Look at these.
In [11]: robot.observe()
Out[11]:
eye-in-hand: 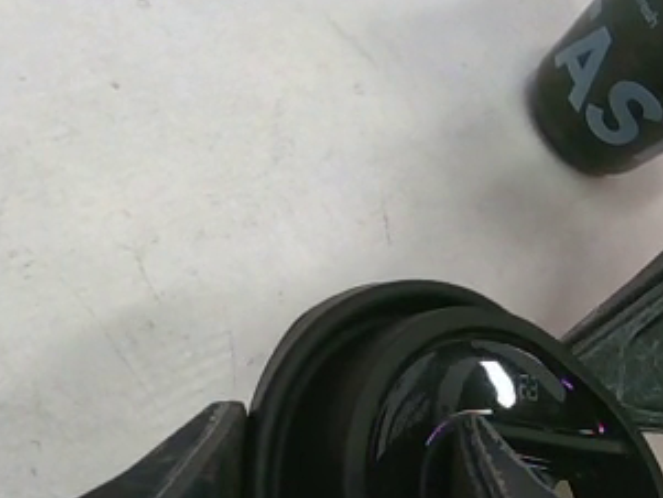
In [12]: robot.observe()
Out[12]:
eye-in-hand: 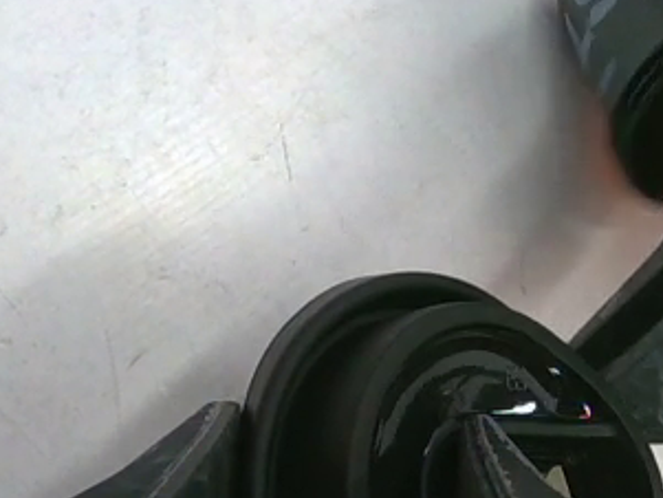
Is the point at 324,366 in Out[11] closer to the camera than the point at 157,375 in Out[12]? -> Yes.
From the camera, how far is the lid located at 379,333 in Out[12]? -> 0.150 m.
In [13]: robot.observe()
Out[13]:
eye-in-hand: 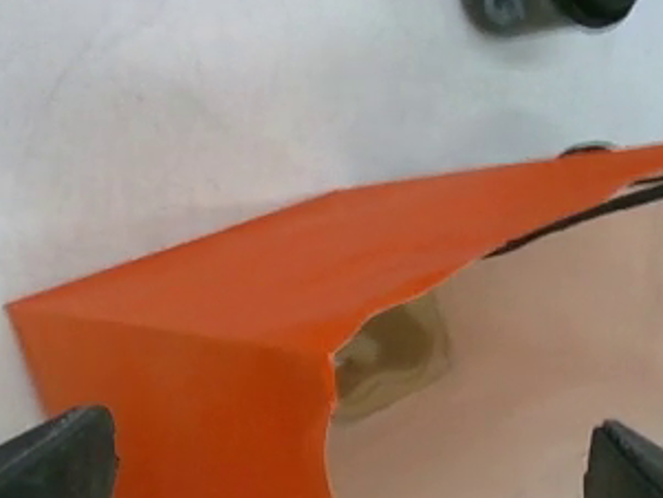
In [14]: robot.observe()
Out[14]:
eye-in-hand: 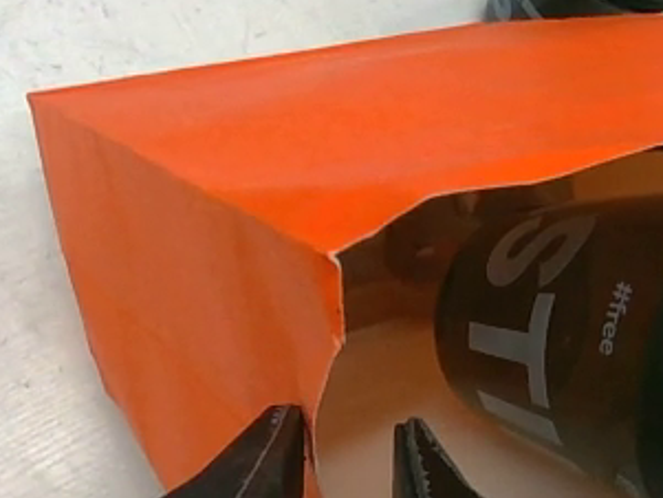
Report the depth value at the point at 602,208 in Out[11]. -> 0.379 m.
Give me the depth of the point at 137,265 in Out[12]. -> 0.227 m.
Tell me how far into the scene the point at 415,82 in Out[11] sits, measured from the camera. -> 0.347 m.
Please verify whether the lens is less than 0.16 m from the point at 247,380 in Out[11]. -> No.
